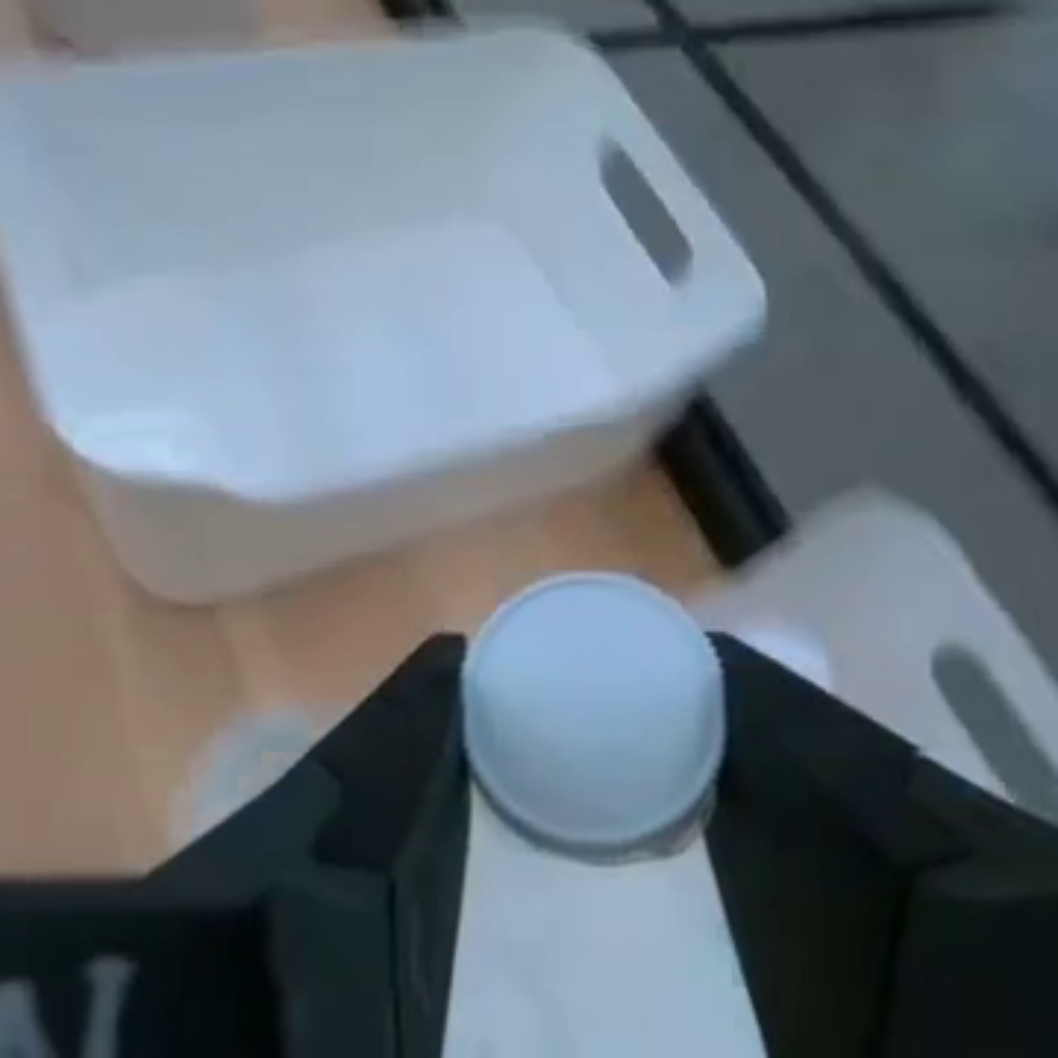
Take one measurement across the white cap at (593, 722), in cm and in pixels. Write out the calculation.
Real size: about 2.9 cm
Opposite edges: (593, 574), (593, 862)
Apparent size = 862 - 574 = 288 px
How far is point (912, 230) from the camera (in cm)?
183.4
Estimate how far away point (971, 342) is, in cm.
169.6
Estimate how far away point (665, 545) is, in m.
0.321
